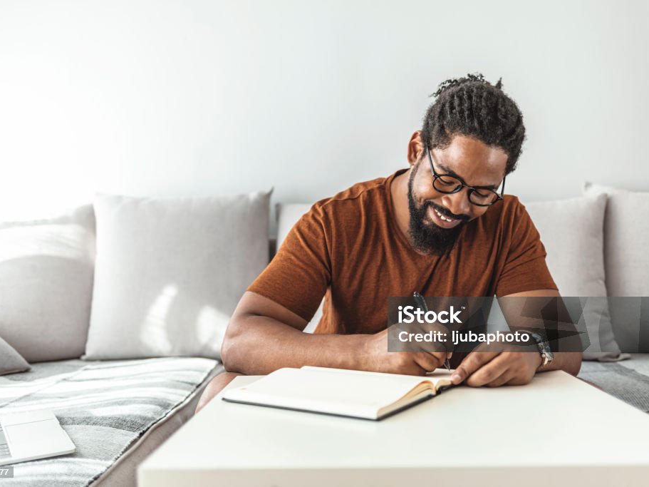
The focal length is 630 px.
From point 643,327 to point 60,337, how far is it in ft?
6.45

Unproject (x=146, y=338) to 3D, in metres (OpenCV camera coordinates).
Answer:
(-0.60, 0.32, 2.11)

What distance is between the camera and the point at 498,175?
131 centimetres

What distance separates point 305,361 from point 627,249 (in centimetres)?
151

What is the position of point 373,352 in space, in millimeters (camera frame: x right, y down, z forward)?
(80, 177, 1027)

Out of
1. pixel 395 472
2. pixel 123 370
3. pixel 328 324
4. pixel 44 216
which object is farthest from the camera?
pixel 44 216

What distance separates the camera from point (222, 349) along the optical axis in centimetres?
127

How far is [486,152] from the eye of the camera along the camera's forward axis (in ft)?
4.24

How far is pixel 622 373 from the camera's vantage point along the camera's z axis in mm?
1779

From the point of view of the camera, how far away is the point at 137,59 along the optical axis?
249 centimetres

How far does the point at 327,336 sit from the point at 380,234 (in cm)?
40

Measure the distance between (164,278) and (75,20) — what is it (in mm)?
1159

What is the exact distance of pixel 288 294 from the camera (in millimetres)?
1334

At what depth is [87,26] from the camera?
2.50 meters

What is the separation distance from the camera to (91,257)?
2.27 metres

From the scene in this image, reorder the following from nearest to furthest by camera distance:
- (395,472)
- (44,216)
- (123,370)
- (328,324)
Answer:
(395,472) → (328,324) → (123,370) → (44,216)

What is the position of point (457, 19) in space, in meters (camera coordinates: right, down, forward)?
(0.51, -0.86, 2.44)

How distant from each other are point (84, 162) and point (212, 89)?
592mm

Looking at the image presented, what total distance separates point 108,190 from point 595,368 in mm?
1869

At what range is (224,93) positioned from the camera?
2474 millimetres

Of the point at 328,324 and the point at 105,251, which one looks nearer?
the point at 328,324

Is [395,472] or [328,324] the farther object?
[328,324]
